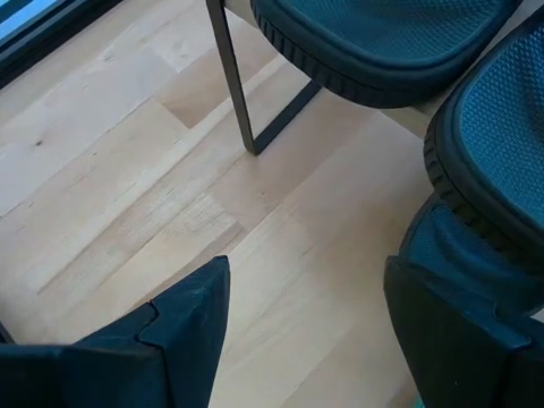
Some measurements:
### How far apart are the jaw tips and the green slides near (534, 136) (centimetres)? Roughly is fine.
7cm

